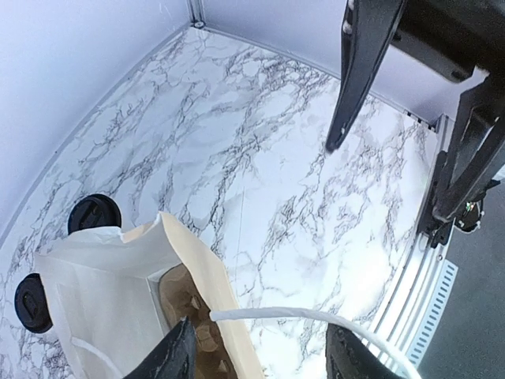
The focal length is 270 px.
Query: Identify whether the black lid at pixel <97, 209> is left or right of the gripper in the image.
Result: left
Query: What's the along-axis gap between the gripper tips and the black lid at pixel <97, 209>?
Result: 0.211 m
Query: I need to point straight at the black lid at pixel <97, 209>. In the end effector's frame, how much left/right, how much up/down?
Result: 0.214 m to the left / 0.060 m down
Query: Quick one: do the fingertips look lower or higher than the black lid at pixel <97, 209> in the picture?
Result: lower
